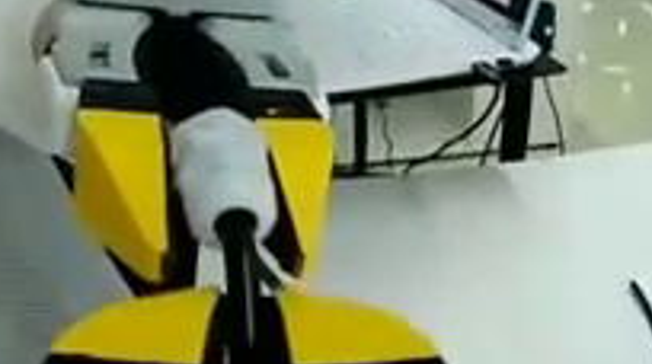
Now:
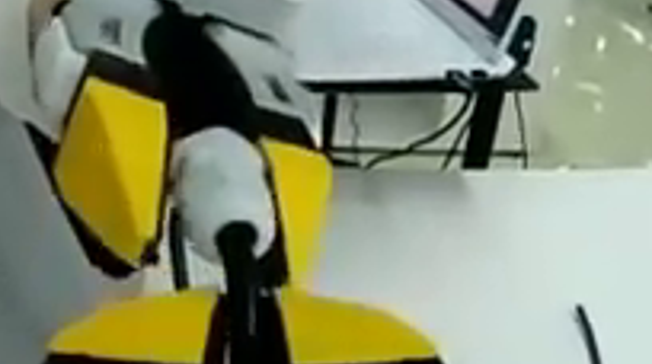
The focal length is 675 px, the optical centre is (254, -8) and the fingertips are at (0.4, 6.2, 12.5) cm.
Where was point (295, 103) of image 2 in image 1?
[297, 83]
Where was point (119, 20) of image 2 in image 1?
[108, 43]
